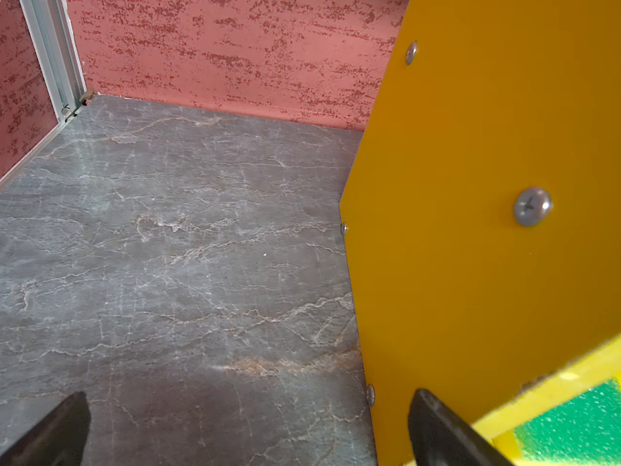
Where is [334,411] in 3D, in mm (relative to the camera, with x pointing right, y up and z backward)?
(12, -94, -191)

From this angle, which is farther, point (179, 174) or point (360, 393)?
point (179, 174)

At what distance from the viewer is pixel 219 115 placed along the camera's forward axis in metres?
0.391

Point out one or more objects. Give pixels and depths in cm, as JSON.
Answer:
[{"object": "bright green sponge", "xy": [589, 431], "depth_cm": 19.0}]

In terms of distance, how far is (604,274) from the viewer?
87 mm

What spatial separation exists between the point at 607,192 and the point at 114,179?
314mm

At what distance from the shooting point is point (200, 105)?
42.6 cm

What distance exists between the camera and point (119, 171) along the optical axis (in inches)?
11.14

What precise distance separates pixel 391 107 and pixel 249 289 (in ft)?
0.484

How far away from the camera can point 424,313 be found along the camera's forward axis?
155 mm

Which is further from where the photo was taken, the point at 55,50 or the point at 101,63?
the point at 101,63

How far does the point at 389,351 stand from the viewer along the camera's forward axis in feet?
0.599

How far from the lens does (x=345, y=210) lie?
0.296 meters

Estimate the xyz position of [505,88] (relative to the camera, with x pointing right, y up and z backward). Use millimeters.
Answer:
(64, 46, -122)

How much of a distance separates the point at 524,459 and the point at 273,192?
0.232 meters

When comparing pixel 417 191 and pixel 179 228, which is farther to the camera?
pixel 179 228

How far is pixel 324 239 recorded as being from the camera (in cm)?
28.2

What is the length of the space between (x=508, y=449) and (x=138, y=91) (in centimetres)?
48.7
